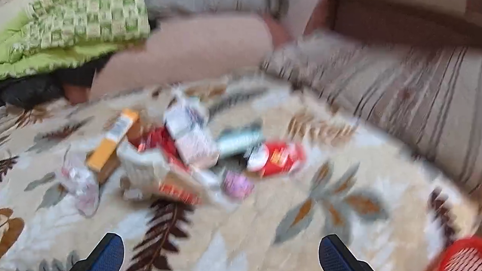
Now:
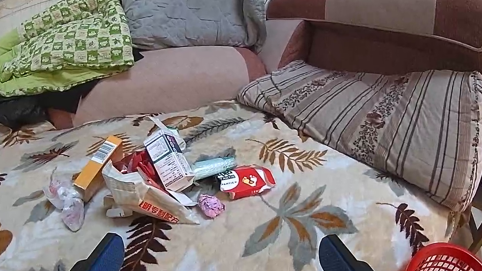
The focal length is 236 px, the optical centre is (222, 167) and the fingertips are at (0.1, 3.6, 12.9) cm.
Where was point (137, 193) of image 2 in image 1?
[156, 175]
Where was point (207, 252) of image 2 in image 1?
[235, 240]
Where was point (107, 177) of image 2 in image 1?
[123, 159]
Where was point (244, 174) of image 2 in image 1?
[272, 150]
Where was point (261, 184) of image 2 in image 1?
[291, 161]
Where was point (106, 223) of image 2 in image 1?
[123, 207]
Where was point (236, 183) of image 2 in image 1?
[264, 161]
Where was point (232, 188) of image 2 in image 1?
[260, 167]
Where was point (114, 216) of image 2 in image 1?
[132, 198]
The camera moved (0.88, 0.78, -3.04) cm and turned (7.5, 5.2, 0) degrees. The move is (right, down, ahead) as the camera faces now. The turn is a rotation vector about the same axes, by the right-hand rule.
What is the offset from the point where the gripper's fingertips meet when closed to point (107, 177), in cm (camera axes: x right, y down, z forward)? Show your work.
Match in image 1: (123, 159)
Lens distortion: too large to triangulate
Depth by eye ≈ 23.2 cm
Right of the camera ≈ -12.4 cm
Down from the camera ≈ 1.1 cm
From the fingertips = (right, down, depth) - fingertips = (-12.4, 1.1, 23.2) - (0.1, 3.6, 12.9) = (-12.5, -2.5, 10.3) cm
Between the fingers? no
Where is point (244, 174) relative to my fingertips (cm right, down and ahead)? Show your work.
Match in image 1: (272, 150)
Lens distortion: small
With the camera's turn undone = (272, 150) rotated by (-7.5, -5.2, 0) degrees = (250, 181)
Parallax in y = 181 - 174 = 7 px, too small to triangulate
Depth by eye ≈ 35.9 cm
Right of the camera = (x - centre x) × depth / focal length = (244 - 222) × 35.9 / 236 = 3.3 cm
Down from the camera = (y - centre y) × depth / focal length = (174 - 167) × 35.9 / 236 = 1.1 cm
From the fingertips = (right, down, depth) - fingertips = (3.3, 1.1, 35.9) - (0.1, 3.6, 12.9) = (3.2, -2.5, 23.0) cm
Between the fingers? no
